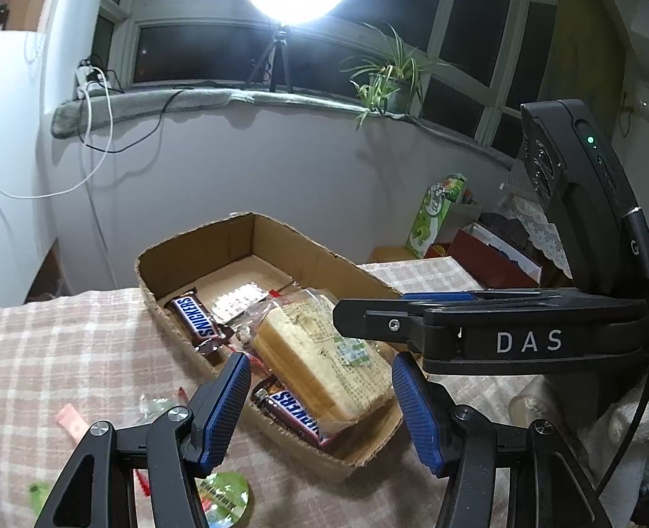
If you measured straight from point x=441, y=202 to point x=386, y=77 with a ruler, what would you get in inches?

16.8 inches

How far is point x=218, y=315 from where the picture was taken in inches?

10.4 inches

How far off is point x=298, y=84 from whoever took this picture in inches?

47.0 inches

